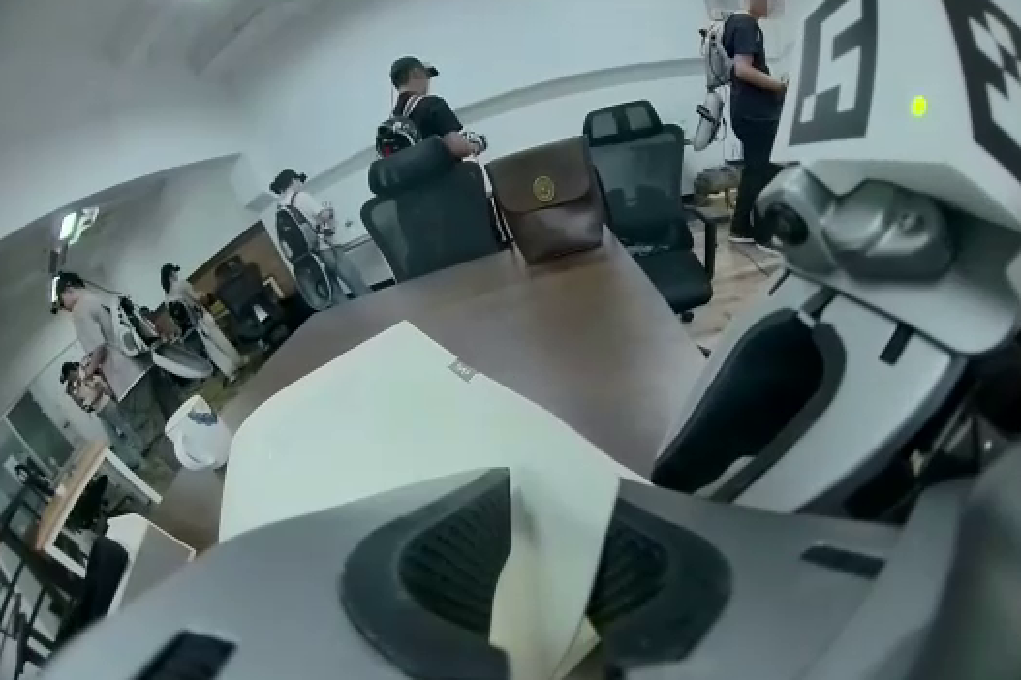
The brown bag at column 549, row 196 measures 16.9 cm across.
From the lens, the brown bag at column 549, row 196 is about 45.5 cm away.
